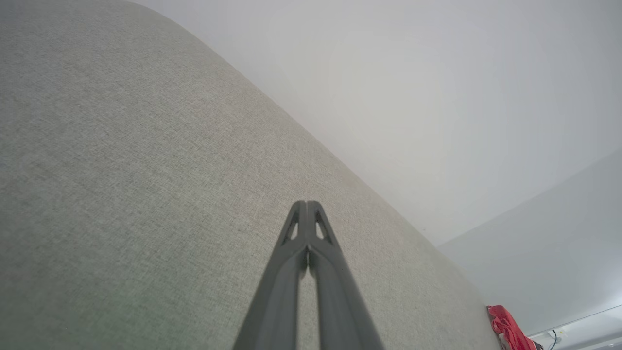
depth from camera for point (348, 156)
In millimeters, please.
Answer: 650
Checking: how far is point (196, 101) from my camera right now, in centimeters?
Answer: 28.7
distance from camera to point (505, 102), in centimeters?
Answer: 52.1
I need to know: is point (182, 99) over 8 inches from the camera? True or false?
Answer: true
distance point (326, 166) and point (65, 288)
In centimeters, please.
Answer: 31.9
